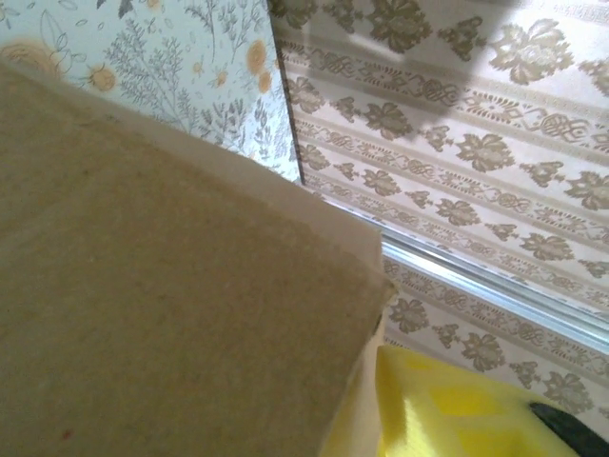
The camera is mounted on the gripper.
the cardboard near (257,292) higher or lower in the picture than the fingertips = higher
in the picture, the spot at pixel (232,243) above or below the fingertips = above
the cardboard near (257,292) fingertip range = 1 inch
